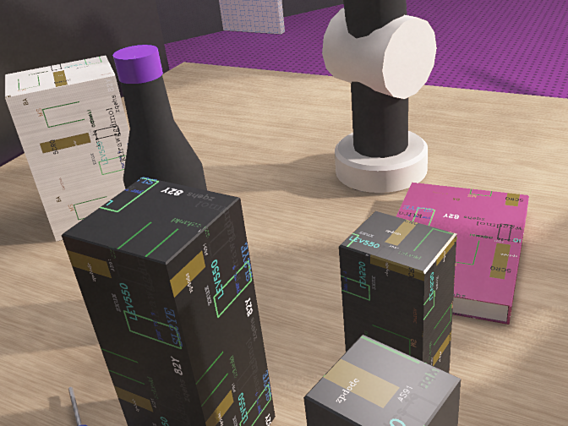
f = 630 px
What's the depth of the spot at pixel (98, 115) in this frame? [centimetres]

62.8 cm.

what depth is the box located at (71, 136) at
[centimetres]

62.9 cm.

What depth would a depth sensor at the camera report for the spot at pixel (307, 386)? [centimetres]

47.1 cm.

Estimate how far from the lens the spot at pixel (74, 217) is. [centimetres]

67.0 cm.

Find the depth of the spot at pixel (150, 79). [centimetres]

43.4 cm.

